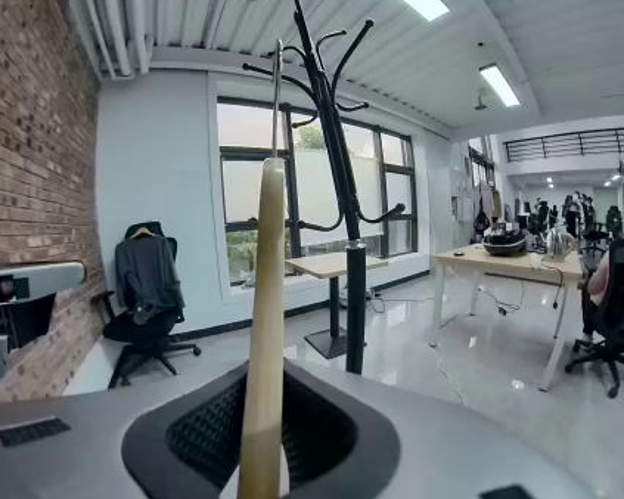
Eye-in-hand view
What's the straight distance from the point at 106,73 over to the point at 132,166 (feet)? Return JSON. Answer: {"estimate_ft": 3.3}
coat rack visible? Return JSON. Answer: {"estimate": true}
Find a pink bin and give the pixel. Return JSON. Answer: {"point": null}
